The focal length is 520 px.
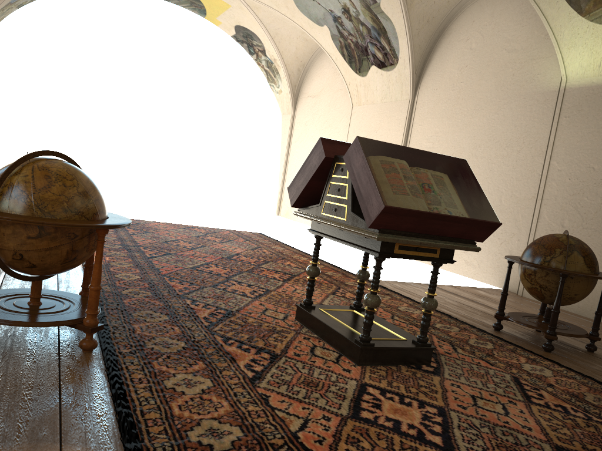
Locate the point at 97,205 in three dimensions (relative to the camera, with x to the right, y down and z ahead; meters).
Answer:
(-1.54, -0.23, 3.93)

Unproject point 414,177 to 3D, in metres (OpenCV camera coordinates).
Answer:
(0.97, -0.50, 4.44)

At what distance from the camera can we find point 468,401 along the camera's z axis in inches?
161

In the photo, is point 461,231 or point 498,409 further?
point 461,231

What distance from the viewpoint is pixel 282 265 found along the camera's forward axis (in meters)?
9.14

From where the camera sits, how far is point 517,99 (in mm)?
10907

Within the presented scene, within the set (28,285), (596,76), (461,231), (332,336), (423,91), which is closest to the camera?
(461,231)

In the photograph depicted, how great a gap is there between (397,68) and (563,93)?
17.4 feet

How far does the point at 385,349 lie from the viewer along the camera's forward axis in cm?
458

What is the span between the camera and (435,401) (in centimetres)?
396

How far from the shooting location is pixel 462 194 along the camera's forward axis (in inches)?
181

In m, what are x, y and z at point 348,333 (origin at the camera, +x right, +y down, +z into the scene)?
(0.44, 0.90, 4.80)

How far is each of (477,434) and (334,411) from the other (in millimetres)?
967

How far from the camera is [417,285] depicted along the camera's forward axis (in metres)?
9.48

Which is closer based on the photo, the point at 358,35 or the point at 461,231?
the point at 461,231

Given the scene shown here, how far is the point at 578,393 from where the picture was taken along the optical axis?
4698mm

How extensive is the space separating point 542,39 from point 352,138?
23.0 feet

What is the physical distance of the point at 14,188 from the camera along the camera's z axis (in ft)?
11.8

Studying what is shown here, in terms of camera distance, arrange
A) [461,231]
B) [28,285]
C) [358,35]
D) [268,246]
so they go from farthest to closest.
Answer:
1. [358,35]
2. [268,246]
3. [28,285]
4. [461,231]

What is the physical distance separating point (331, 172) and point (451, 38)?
9655 millimetres

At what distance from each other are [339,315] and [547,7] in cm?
771

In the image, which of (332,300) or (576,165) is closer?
(332,300)

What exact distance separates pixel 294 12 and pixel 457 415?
49.4ft
